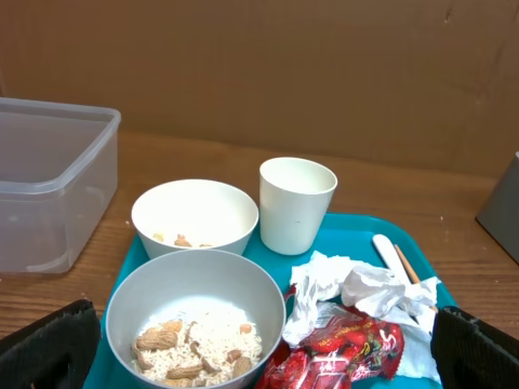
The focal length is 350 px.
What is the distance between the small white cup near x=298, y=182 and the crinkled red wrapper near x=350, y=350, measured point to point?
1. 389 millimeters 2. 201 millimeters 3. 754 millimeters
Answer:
2
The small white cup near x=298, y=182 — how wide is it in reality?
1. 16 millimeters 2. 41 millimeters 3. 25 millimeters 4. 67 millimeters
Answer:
4
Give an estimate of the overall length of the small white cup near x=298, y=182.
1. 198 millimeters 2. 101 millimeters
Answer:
2
